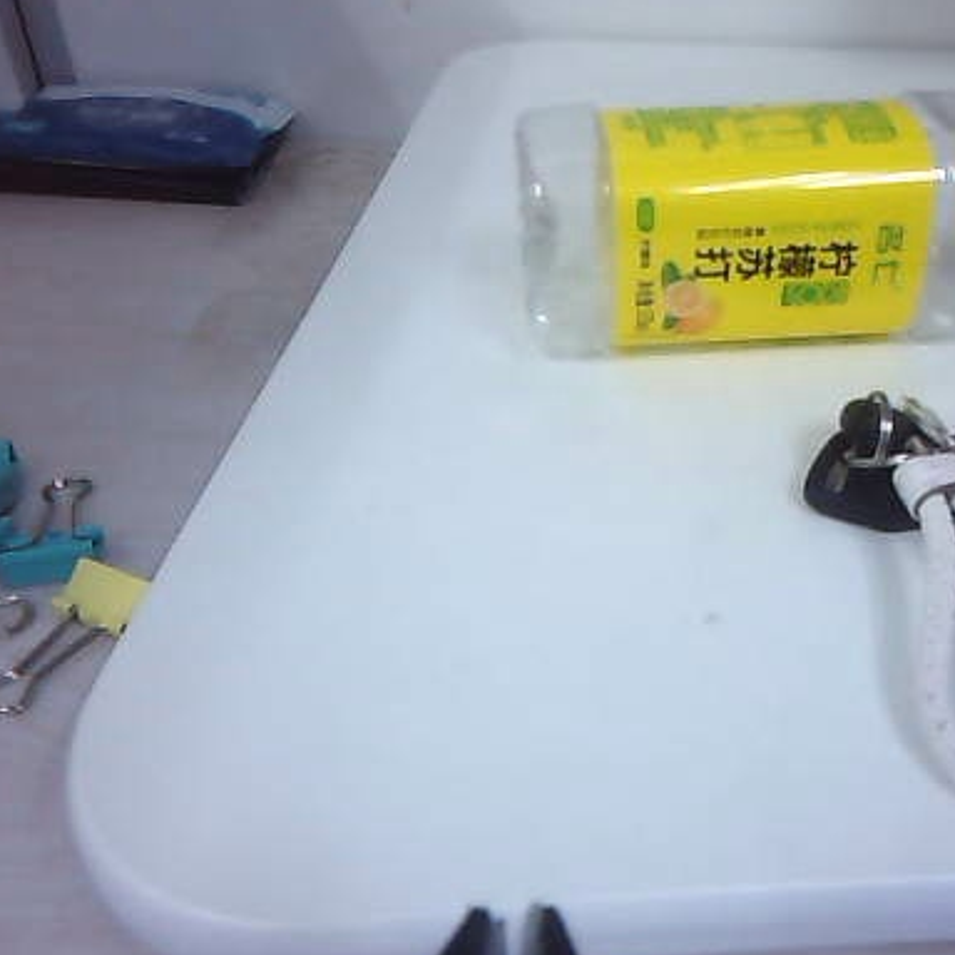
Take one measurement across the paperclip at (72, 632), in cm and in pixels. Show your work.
Physical size ~ 4.8 cm
Edges: (5, 715), (121, 572)
Size in the image = sqrt((121 - 5)**2 + (715 - 572)**2) = 184 px
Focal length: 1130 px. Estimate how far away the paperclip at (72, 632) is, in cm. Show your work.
Depth = focal length * physical size / size in the image = 1130 * 4.8 / 184 = 29.5 cm
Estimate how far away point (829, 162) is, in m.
0.287
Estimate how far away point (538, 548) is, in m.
0.251
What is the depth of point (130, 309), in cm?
44.9
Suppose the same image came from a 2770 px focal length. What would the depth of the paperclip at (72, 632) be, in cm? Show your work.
Depth = focal length * physical size / size in the image = 2770 * 4.8 / 184 = 72.3 cm
